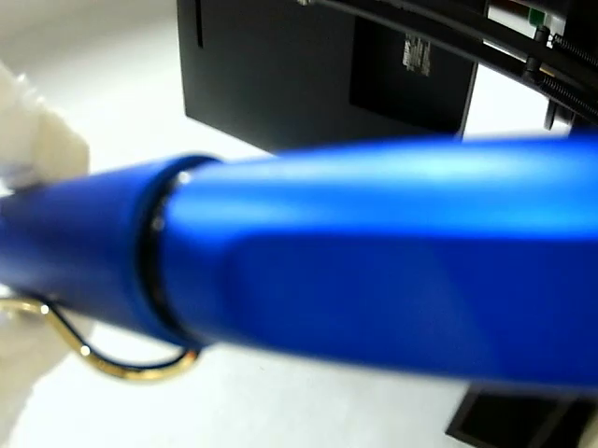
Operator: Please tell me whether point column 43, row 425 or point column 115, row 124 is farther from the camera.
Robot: Point column 115, row 124.
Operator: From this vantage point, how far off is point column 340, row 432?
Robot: Approximately 33.2 centimetres.
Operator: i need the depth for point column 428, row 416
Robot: Approximately 34.4 centimetres.
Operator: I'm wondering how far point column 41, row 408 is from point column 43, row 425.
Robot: Approximately 1.2 centimetres.
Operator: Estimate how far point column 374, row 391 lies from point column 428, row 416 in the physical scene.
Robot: Approximately 4.1 centimetres.
